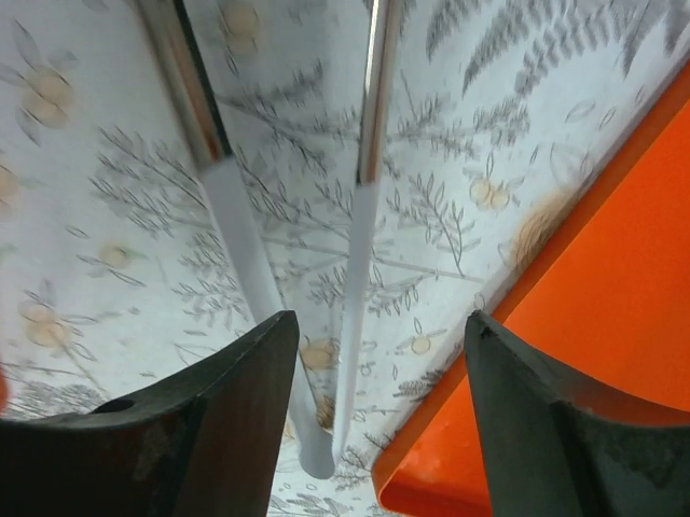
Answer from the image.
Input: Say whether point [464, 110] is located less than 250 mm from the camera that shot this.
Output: yes
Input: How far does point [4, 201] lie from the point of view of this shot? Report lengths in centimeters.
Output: Estimated at 16.1 cm.
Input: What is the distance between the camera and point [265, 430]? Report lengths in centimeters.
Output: 11.3 cm or so.
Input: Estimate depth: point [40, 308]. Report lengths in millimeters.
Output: Point [40, 308] sits about 179 mm away.
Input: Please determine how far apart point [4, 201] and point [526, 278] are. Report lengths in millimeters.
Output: Looks like 198 mm.
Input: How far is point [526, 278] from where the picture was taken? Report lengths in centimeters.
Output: 20.2 cm.
